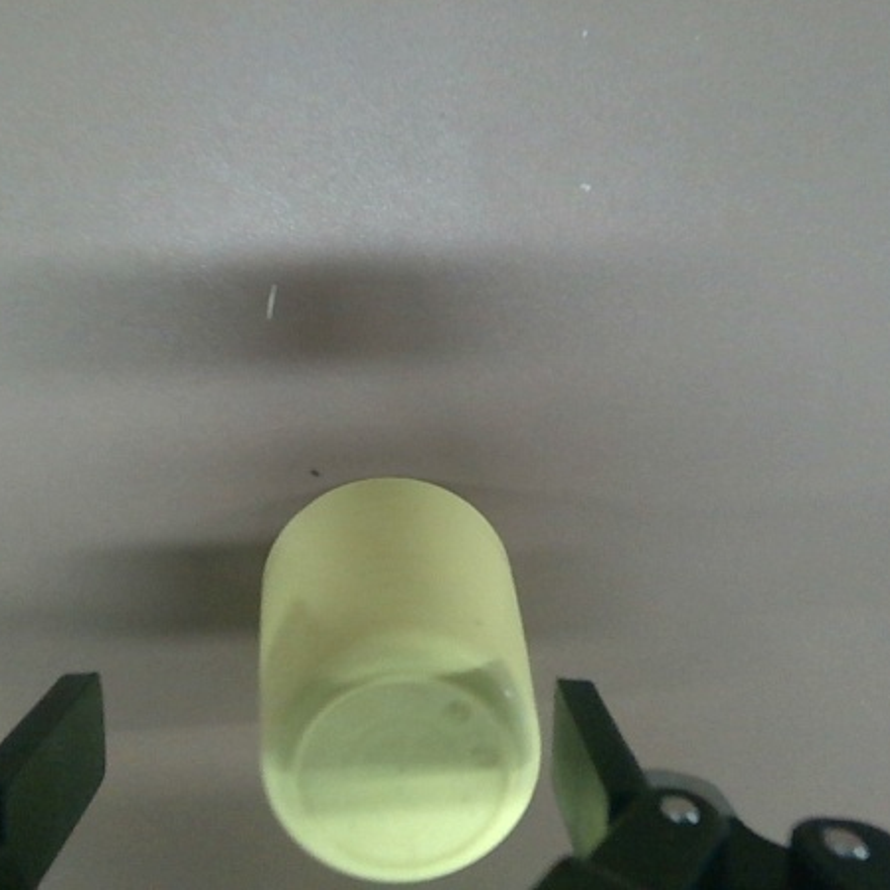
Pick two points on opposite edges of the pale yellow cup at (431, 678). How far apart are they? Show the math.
True size: about 5.8 cm
Edges: (257, 684), (530, 676)
Size in the image = sqrt((530 - 257)^2 + (684 - 676)^2) = 273 px
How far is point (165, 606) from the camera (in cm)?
22.9
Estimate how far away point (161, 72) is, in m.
0.201
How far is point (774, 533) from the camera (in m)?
0.233
